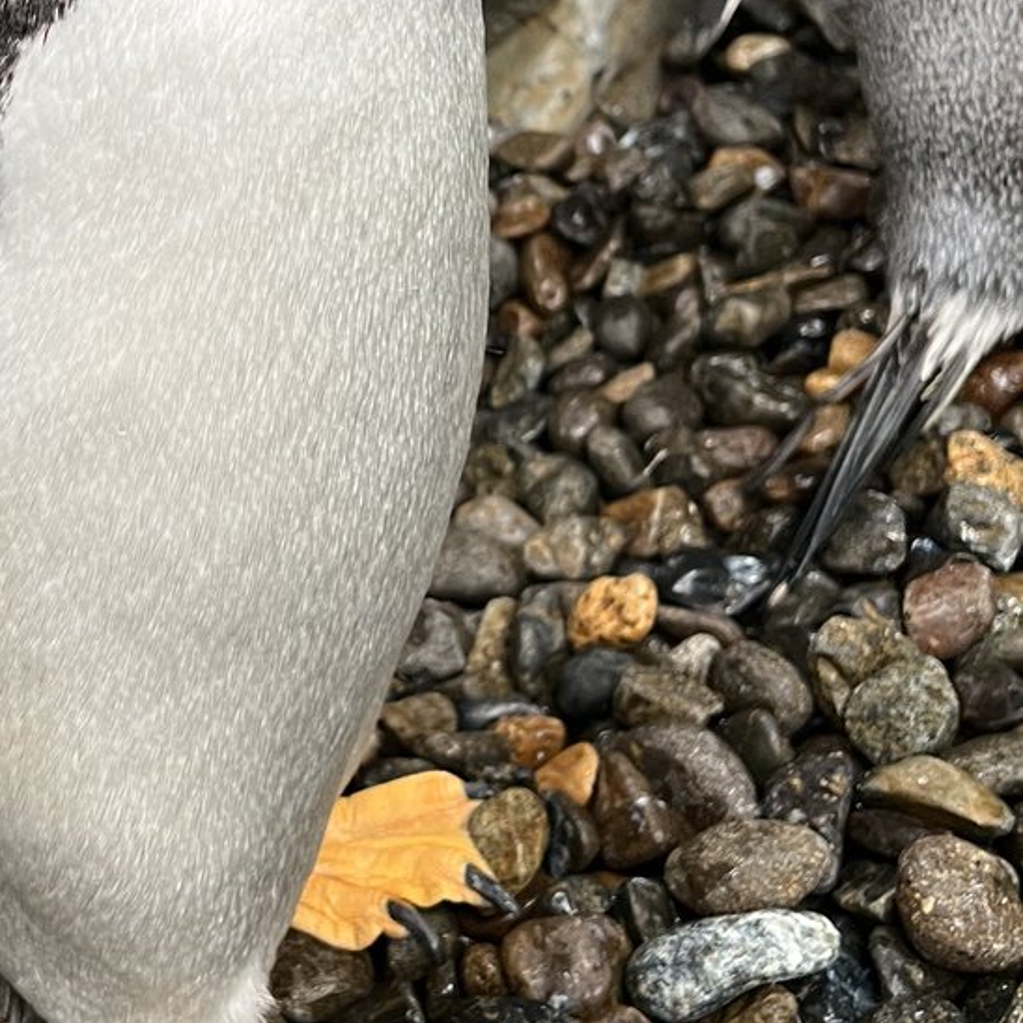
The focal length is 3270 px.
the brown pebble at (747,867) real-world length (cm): 6.2
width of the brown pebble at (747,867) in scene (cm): 3.5
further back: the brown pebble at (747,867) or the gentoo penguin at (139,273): brown pebble
